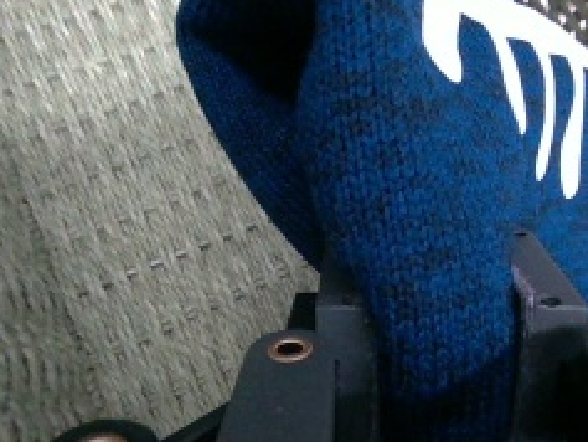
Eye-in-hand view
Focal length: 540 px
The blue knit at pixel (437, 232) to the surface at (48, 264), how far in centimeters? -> roughly 20.5 cm
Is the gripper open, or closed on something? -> Closed on the blue fabric
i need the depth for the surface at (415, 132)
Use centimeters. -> roughly 8.0 cm
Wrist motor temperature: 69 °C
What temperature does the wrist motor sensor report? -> 69 °C
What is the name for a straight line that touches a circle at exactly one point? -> A straight line that touches a circle at exactly one point is called a tangent.
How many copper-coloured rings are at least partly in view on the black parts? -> There are two copper-coloured rings at least partly in view.
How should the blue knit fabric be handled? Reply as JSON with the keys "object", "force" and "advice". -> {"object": "blue knit fabric", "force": "gentle", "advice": "Hold a thick fold and lift slowly so the knit doesn't snag or stretch."}
